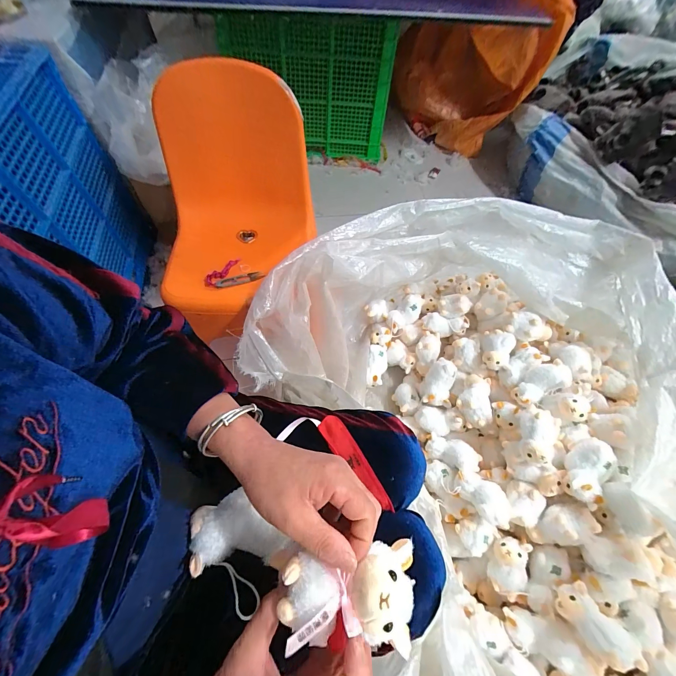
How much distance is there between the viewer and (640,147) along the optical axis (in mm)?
1057

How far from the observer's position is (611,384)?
0.723 metres

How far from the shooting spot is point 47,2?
0.724 metres

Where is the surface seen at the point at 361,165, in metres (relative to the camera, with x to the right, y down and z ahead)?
(0.105, -0.769, 1.364)

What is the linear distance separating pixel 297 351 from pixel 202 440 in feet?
1.219

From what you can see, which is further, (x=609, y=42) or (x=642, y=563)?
(x=609, y=42)

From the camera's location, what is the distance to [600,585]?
0.526 meters

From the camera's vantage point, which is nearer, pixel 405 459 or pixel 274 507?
pixel 274 507

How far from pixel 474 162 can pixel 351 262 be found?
1286 mm

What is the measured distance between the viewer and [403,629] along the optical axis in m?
0.230

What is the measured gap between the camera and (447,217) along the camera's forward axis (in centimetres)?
70.4

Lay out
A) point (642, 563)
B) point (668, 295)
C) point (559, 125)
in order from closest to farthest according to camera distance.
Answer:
point (642, 563), point (668, 295), point (559, 125)

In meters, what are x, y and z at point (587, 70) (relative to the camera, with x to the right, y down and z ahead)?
(1.150, -1.231, 1.406)

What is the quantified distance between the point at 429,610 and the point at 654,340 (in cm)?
67.7

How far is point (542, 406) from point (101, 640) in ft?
2.579

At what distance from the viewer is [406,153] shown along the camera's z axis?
1.473m

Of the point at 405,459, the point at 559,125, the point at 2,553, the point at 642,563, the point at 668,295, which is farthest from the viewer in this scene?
the point at 559,125

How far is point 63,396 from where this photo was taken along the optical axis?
0.225m

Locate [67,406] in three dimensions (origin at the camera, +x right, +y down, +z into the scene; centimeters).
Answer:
(-20.0, 5.0, 22.6)

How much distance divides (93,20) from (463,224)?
3.290 feet

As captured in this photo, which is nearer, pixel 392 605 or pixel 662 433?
pixel 392 605

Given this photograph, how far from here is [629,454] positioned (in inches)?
23.23

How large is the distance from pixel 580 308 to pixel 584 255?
0.148m
